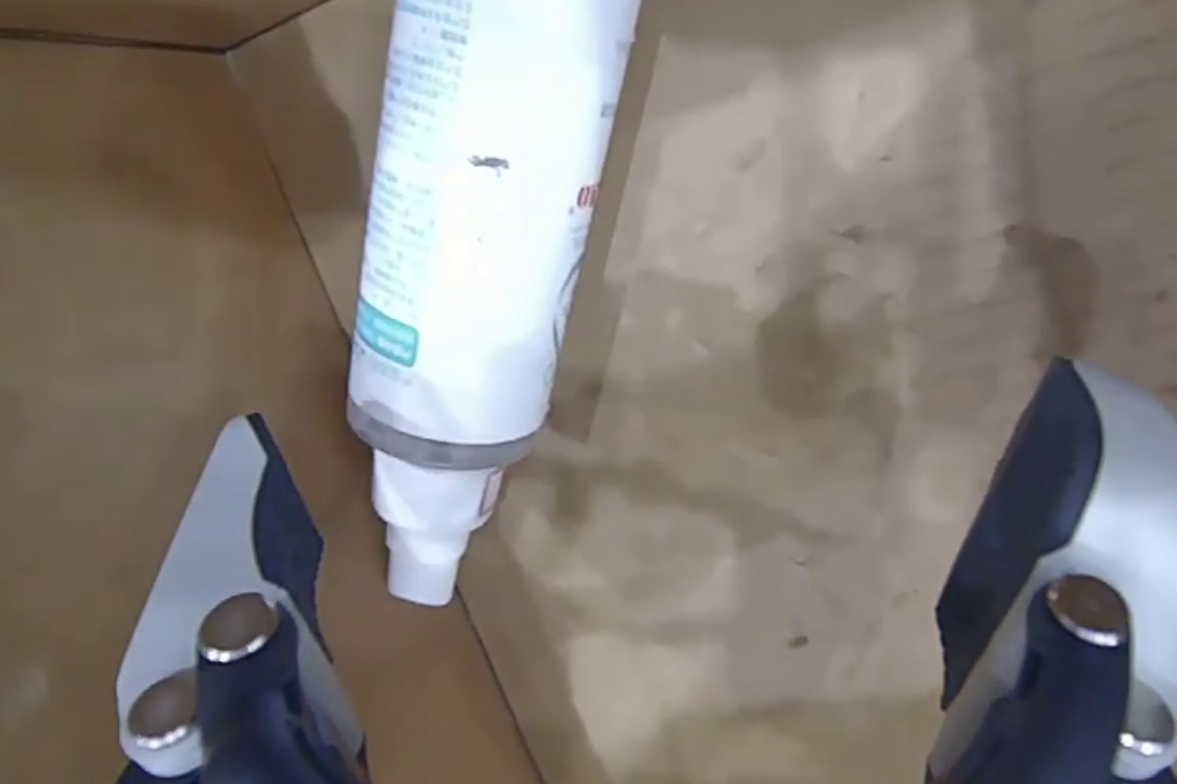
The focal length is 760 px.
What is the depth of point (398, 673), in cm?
18.0
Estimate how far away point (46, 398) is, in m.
0.12
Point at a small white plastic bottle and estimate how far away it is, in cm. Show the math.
Position in the image: (491, 187)
Opposite edges: (366, 232), (581, 269)
Span in pixels = √((581 - 366)² + (269 - 232)²) = 218 px
Physical span ≈ 4.1 cm
Depth = focal length · physical span / span in pixels = 760 · 4.1 / 218 = 14.3 cm
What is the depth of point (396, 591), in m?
0.17
